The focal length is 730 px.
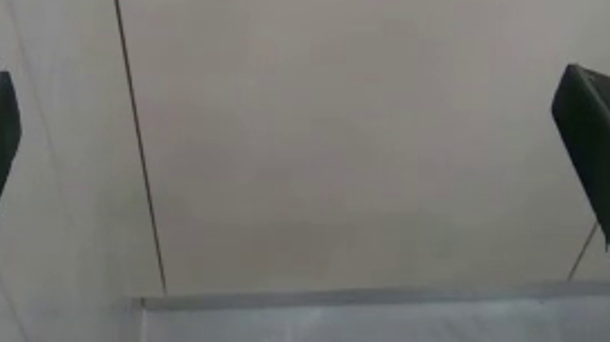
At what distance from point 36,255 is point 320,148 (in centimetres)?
25.9

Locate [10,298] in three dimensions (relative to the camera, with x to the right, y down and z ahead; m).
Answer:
(-0.141, 0.061, 0.341)

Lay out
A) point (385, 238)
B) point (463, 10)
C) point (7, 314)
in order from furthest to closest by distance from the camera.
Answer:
point (385, 238) > point (463, 10) > point (7, 314)

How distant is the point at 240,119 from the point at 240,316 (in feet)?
0.982

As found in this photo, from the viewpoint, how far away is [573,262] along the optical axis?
0.743m

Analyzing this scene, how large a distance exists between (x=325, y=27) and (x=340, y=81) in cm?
5.1

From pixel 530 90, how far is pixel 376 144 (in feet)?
0.398

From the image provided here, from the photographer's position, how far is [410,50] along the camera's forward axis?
51.3cm

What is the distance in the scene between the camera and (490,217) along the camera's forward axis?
673mm

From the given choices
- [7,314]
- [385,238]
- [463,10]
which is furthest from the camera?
[385,238]

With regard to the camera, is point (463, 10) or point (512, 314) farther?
point (512, 314)

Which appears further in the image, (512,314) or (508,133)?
(512,314)

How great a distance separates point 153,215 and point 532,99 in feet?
1.056

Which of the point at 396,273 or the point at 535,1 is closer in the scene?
the point at 535,1

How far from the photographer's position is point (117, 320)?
618mm

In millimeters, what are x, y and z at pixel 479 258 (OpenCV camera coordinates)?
(165, 82, 723)

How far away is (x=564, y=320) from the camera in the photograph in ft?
2.677

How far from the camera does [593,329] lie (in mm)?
813

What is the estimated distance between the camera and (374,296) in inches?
31.37

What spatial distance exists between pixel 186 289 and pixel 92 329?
0.205m

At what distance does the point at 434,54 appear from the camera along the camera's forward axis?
1.704ft

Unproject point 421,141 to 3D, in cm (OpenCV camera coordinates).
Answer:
(9.1, -2.4, 58.8)

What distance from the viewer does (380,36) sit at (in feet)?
1.645
